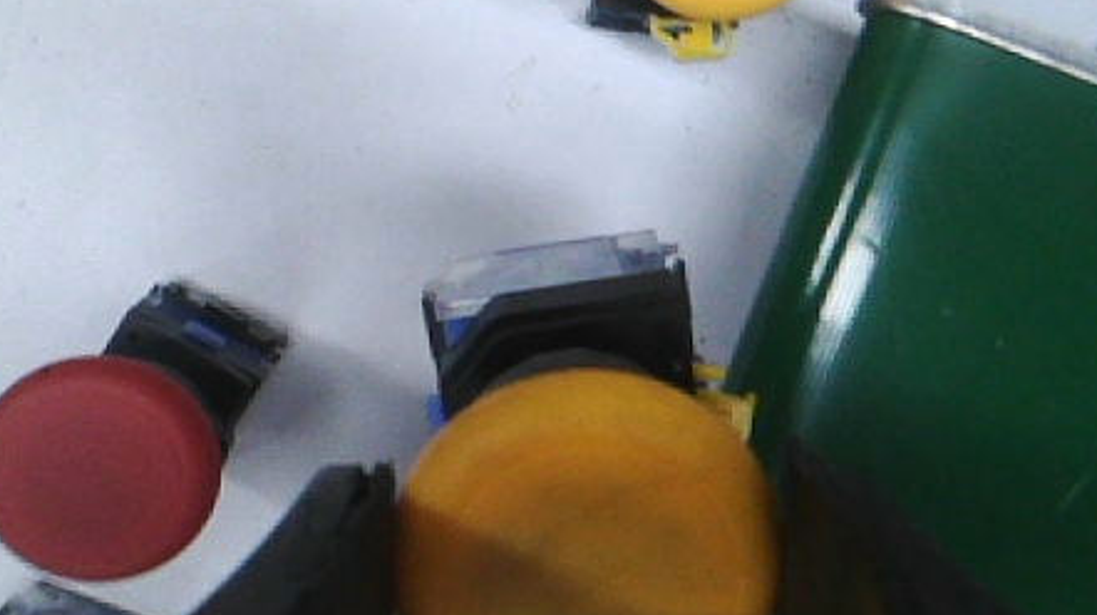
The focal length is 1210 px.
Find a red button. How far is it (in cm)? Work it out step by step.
Location: (95, 460)
Edges: (98, 358), (98, 579)
Size in the image = 579 − 358 = 221 px
Physical size ≈ 3.6 cm
Depth = focal length × physical size / size in the image = 1210 × 3.6 / 221 = 19.7 cm
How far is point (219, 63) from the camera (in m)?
0.263
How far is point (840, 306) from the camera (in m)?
0.212
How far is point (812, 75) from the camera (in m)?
0.276
